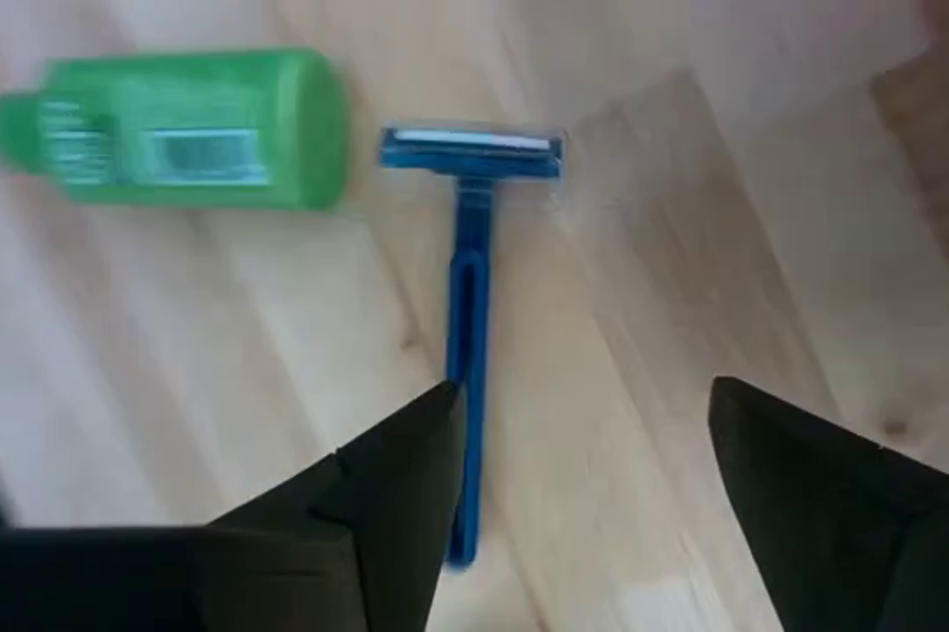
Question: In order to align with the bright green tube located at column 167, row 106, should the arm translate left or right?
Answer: left

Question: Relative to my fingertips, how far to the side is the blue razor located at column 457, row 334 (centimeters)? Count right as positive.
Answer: -3

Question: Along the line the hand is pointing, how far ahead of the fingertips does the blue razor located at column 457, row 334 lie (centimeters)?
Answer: 4

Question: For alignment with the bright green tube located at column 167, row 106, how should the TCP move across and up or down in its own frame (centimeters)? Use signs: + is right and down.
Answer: [-10, -5]

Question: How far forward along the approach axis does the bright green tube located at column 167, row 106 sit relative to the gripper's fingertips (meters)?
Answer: 0.05

